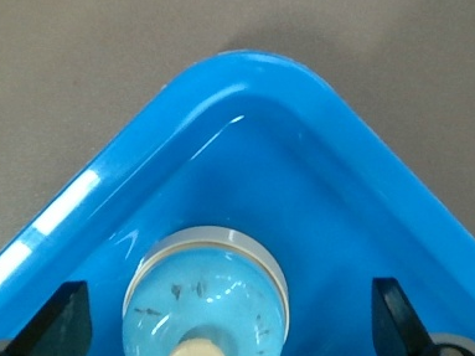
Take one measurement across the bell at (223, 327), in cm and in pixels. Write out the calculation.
Real span ≈ 5.5 cm
Opposite edges: (122, 327), (284, 327)
Span in pixels = 284 - 122 = 162 px
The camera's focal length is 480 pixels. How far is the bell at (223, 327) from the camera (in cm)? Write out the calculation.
Depth = focal length * real span / span in pixels = 480 * 5.5 / 162 = 16.3 cm
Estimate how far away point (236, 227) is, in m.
0.194
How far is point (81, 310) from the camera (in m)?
0.143
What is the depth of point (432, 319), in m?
0.198
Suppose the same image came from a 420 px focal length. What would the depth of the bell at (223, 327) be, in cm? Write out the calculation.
Depth = focal length * real span / span in pixels = 420 * 5.5 / 162 = 14.3 cm
